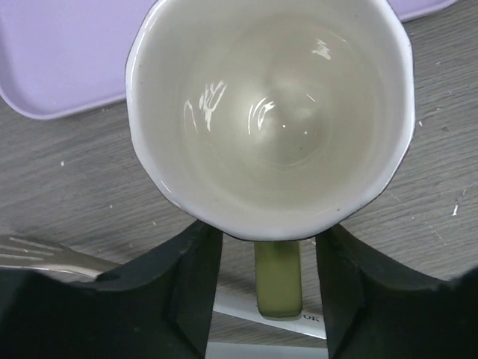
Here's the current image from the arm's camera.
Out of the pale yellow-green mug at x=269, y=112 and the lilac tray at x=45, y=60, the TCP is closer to the pale yellow-green mug.
